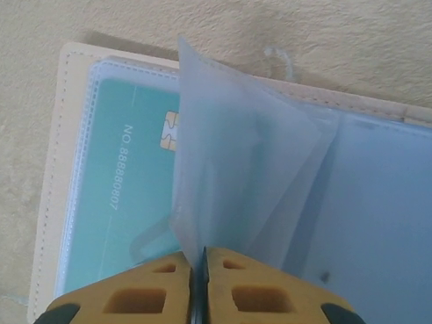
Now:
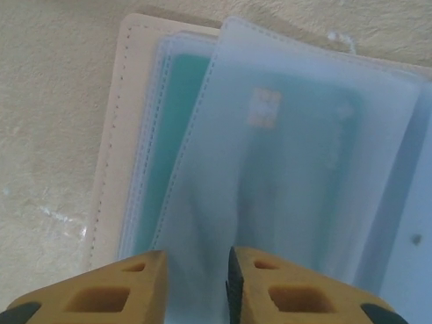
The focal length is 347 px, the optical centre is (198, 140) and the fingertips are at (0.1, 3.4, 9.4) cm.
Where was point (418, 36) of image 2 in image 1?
[359, 53]
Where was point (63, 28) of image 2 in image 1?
[38, 39]
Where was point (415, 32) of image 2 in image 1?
[357, 48]
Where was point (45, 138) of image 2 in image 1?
[22, 136]
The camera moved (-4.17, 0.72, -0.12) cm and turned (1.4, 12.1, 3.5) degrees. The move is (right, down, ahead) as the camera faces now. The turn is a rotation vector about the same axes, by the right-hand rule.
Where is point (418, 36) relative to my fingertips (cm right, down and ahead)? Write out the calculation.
Same point in image 1: (359, 53)
Lens distortion: small
With the camera's turn undone = (359, 53) rotated by (-1.4, -12.1, -3.5) degrees = (271, 61)
Disparity in x = 271 - 418 = -147 px
Pixels from centre = 271 - 198 = 73 px
Depth = (focal length * move right - pixels from centre * move ahead) / disparity = (347 * (-4.17) - 73 * (-0.12)) / (-147) = (-1446.99 - (-8.76)) / (-147) = -1438.23 / (-147) = 9.8 cm
Right of the camera = (x - centre x) * depth / focal length = (418 - 198) * 9.8 / 347 = 6.2 cm
Down from the camera = (y - centre y) * depth / focal length = (36 - 140) * 9.8 / 347 = -2.9 cm
Offset = (right, down, depth) - fingertips = (6.2, -2.9, 9.8) - (0.1, 3.4, 9.4) = (6.1, -6.3, 0.4) cm
Would the fingertips close on that exact spot? no
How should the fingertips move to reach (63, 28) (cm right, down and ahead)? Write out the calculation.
Same point in image 1: (38, 39)
Lens distortion: small
With the camera's turn undone = (38, 39) rotated by (-1.4, -12.1, -3.5) degrees = (-67, 49)
Disparity in x = -67 - 63 = -130 px
Pixels from centre = -67 - 198 = -265 px
Depth = (focal length * move right - pixels from centre * move ahead) / disparity = (347 * (-4.17) - (-265) * (-0.12)) / (-130) = (-1446.99 - 31.8) / (-130) = -1478.79 / (-130) = 11.4 cm
Right of the camera = (x - centre x) * depth / focal length = (63 - 198) * 11.4 / 347 = -4.4 cm
Down from the camera = (y - centre y) * depth / focal length = (28 - 140) * 11.4 / 347 = -3.7 cm
Offset = (right, down, depth) - fingertips = (-4.4, -3.7, 11.4) - (0.1, 3.4, 9.4) = (-4.5, -7.1, 2.0) cm
Would the fingertips close on that exact spot? no
